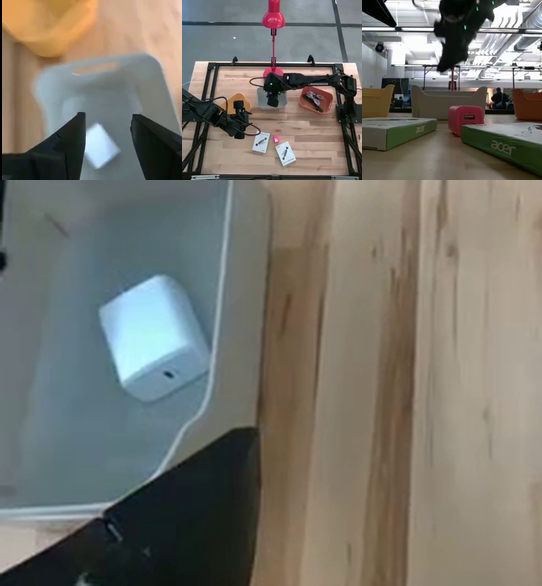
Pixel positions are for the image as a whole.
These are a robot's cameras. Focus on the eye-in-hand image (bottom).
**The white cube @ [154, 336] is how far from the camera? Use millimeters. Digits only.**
333

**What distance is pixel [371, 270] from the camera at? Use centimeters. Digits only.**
33.5

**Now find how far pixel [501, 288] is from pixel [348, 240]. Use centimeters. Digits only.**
8.1

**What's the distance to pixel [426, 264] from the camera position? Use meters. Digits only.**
0.326

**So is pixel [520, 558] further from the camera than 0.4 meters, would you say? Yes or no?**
no

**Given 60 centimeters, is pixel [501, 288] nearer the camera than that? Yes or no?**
yes

